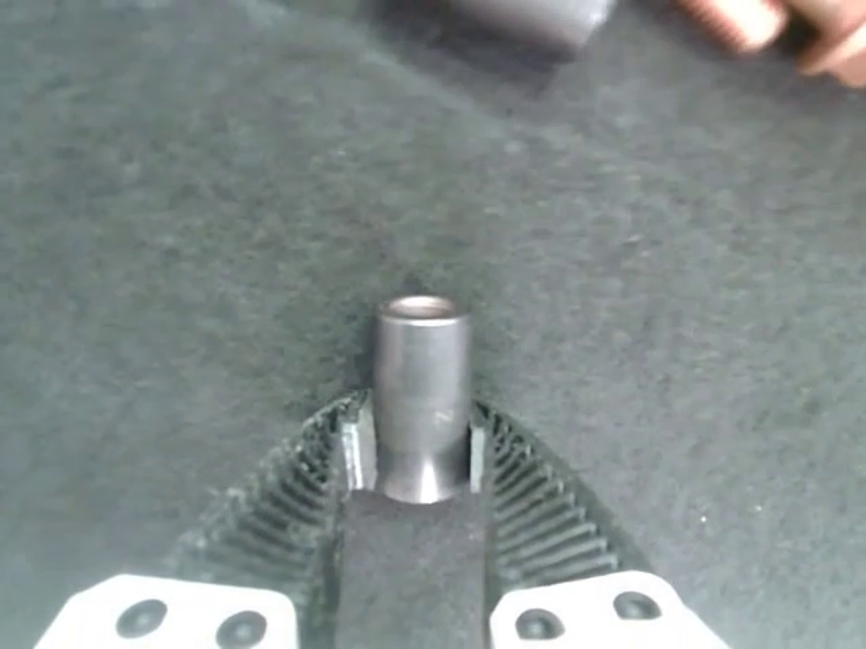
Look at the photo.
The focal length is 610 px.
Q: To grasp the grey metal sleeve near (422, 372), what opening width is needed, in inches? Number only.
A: 0.8
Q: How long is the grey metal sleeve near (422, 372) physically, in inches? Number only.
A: 1.7
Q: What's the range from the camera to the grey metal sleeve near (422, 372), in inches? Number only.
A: 4.6
